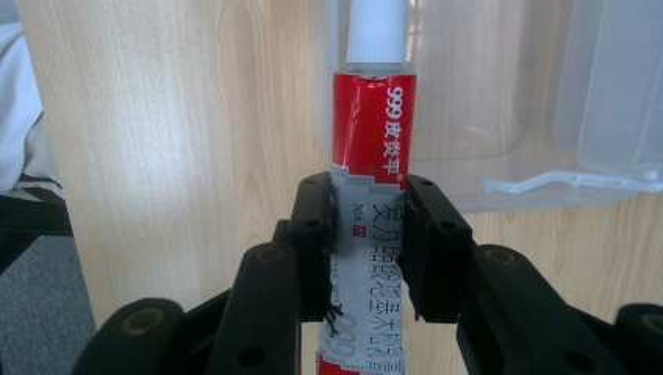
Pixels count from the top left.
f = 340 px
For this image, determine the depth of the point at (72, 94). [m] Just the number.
0.219
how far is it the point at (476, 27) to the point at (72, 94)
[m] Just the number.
0.284
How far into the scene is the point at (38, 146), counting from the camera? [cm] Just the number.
27.7
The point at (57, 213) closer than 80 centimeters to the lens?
Yep
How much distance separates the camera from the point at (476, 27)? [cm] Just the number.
25.2
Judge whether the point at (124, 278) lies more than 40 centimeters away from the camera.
Nope
